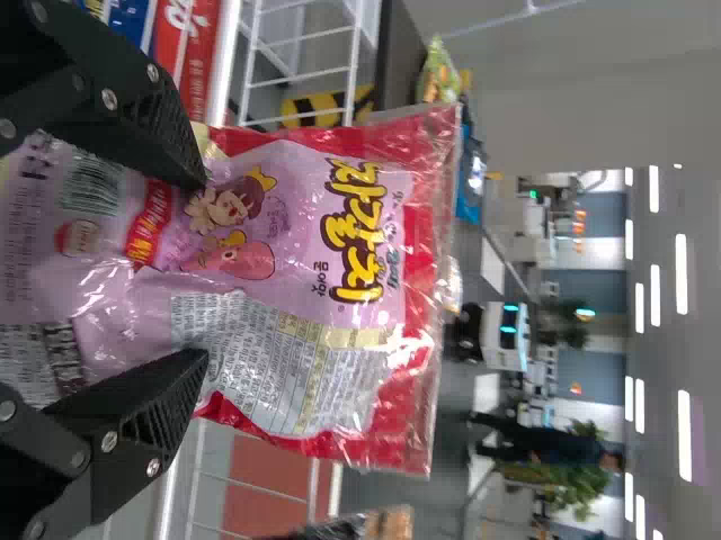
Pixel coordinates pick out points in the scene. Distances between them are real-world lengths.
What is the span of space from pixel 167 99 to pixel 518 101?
5.384ft

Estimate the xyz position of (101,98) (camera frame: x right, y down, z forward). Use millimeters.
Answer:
(-66, -42, 110)

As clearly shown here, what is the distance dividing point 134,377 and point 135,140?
0.071 meters

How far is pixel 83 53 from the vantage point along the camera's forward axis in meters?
0.103

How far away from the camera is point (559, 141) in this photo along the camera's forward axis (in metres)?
1.787

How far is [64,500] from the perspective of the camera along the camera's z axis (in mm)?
96

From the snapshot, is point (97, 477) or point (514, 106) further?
point (514, 106)

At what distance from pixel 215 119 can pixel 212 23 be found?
6.9 cm

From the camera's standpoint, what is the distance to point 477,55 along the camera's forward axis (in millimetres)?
1546

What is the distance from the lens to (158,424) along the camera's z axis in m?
0.128

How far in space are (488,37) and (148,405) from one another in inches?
67.13

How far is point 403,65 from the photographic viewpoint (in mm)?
1101

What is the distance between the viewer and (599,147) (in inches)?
70.86

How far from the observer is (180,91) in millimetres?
286

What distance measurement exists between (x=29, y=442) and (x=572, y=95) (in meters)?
1.723

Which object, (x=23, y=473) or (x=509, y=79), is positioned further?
(x=509, y=79)

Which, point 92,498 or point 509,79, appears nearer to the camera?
point 92,498

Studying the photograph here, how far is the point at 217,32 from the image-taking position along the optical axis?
0.987 ft

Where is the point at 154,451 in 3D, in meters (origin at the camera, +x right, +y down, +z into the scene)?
(-0.060, 0.053, 0.126)

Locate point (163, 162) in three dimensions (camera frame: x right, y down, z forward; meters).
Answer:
(-0.066, -0.035, 0.146)

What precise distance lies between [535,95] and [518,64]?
0.119 metres
